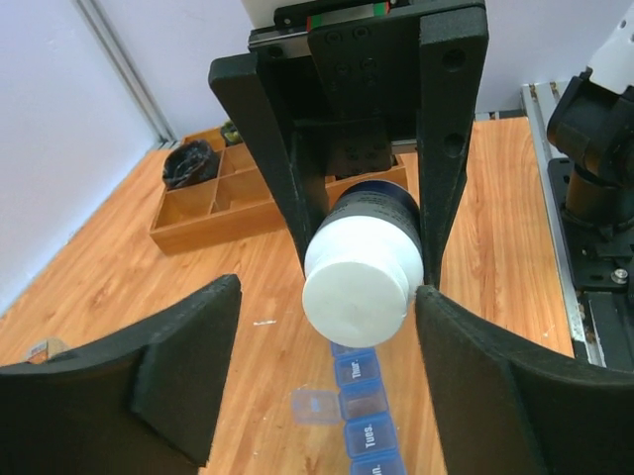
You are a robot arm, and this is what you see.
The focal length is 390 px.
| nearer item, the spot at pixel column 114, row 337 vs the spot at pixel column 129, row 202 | spot at pixel column 114, row 337 |
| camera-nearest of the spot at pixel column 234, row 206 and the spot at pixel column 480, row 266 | spot at pixel column 480, row 266 |
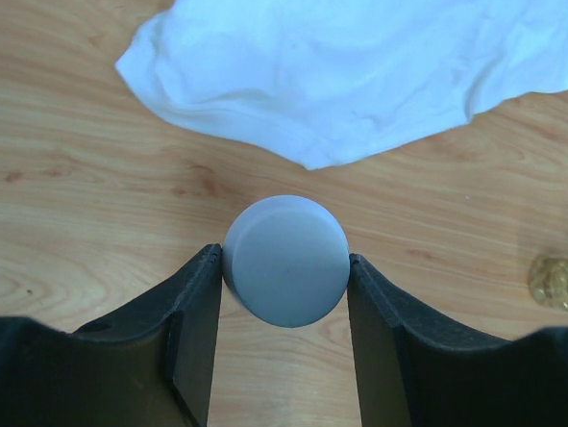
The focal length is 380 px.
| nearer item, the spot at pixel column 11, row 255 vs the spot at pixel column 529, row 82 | spot at pixel column 11, row 255 |
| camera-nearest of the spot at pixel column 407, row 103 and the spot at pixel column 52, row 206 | spot at pixel column 52, row 206 |
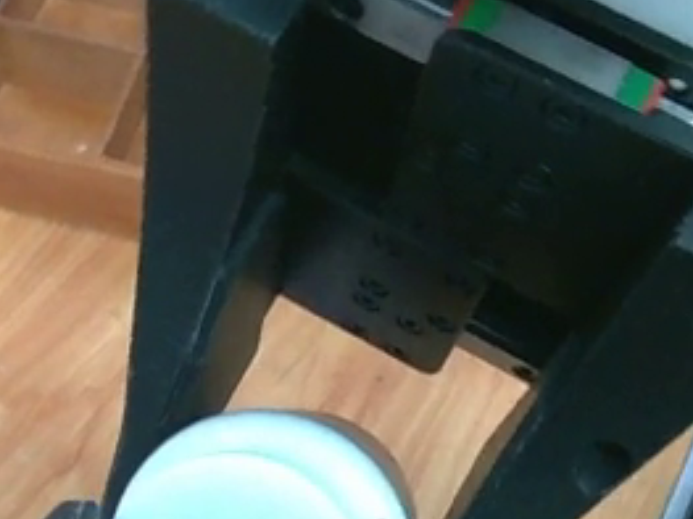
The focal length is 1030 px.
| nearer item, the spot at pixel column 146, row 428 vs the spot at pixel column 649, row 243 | spot at pixel column 649, row 243 |
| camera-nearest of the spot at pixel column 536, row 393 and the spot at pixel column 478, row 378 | spot at pixel column 536, row 393 |
